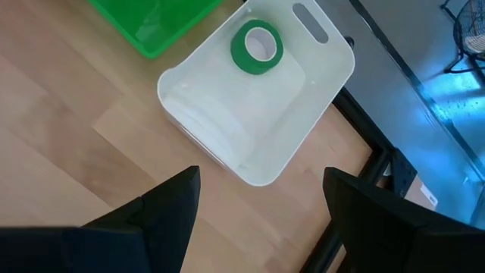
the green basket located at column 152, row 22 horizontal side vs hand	left
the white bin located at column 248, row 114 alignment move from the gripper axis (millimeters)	left by 2, then down by 29
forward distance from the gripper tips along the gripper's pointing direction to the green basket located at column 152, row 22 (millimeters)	205
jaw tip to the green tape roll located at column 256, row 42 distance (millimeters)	232
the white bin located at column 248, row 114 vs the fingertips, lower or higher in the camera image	higher
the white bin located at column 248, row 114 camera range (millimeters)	311
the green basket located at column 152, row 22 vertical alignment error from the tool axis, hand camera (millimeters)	up by 78
